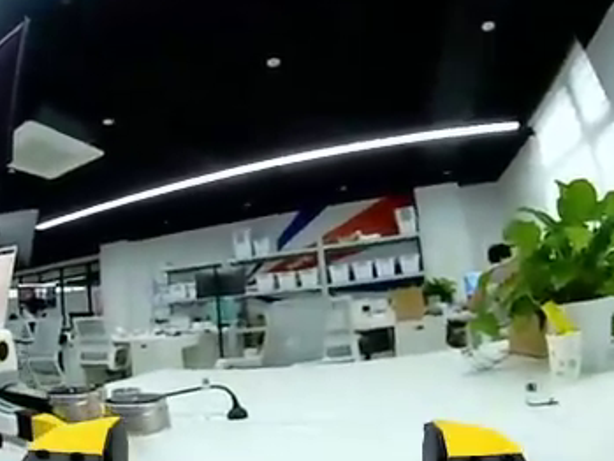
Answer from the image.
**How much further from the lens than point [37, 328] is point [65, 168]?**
62 cm

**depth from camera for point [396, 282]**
502 cm

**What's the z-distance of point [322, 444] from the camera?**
45 cm

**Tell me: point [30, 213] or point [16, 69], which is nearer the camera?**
point [16, 69]

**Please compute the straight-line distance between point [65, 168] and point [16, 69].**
320 cm

